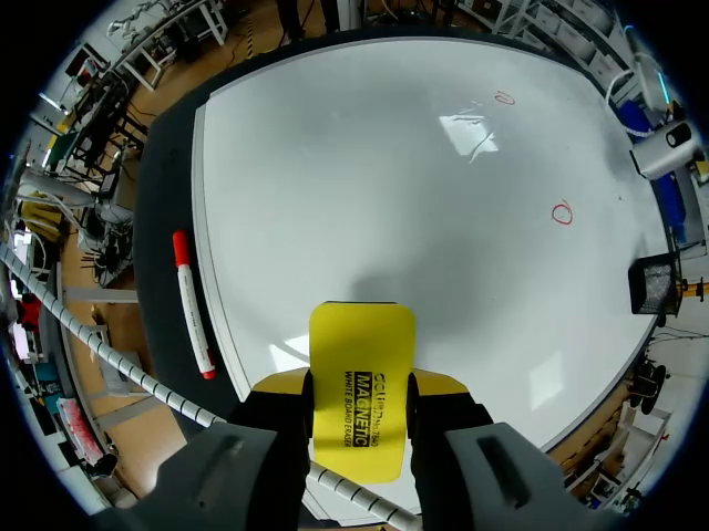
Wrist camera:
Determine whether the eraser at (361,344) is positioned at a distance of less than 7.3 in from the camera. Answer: Yes
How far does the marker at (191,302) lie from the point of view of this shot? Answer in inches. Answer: Approx. 6.9 in
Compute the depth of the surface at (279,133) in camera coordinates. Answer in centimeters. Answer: Approx. 19.3 cm
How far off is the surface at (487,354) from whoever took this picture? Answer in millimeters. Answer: Approx. 166 mm
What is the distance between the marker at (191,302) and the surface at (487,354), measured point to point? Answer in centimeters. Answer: Approx. 26.9 cm
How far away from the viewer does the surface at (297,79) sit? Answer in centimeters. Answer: Approx. 20.2 cm
